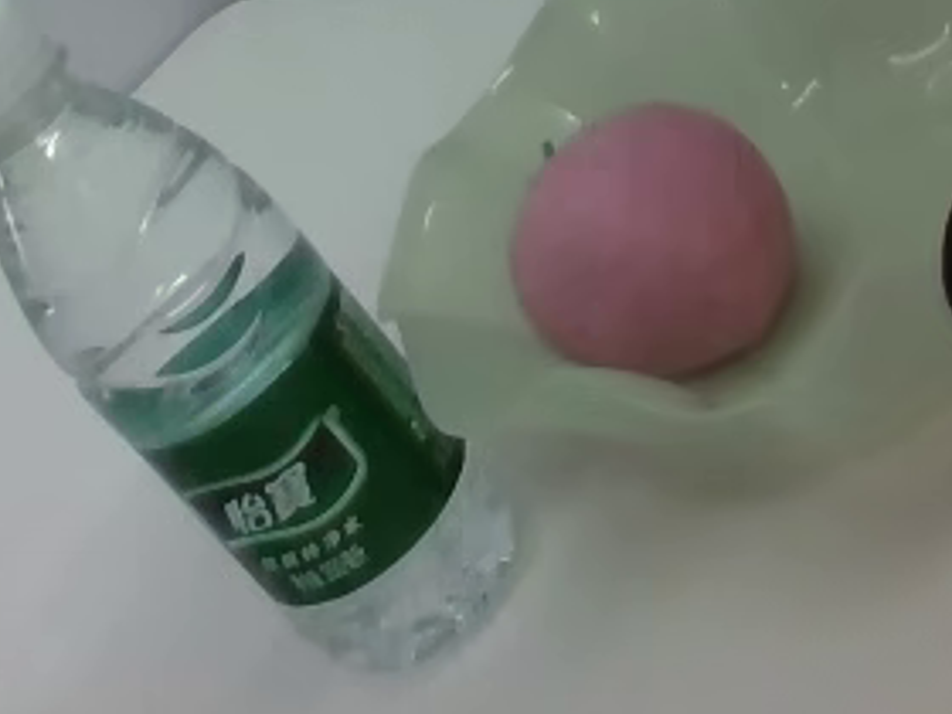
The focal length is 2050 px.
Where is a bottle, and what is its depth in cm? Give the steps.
Position in the image: (171, 290)
Edge pixels: (103, 416), (301, 240)
Size in the image = sqrt((301 - 103)^2 + (416 - 240)^2) = 265 px
Actual size ≈ 5.7 cm
Distance from the camera = focal length * actual size / size in the image = 2050 * 5.7 / 265 = 44.1 cm
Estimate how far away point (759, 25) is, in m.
0.548
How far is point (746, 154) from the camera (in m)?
0.478
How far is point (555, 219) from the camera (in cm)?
47.3
